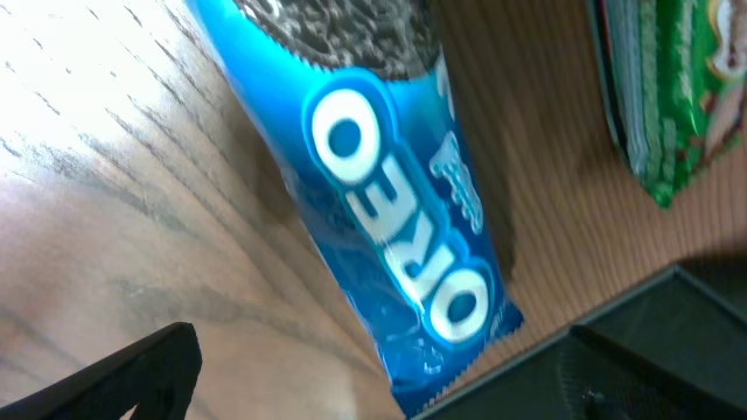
- Give the two-axis move, ignoring depth, that centers the gripper on the Oreo packet @ 333,64. (in inches) Tell me briefly.
- Shift 0.2 in left and 2.6 in up.
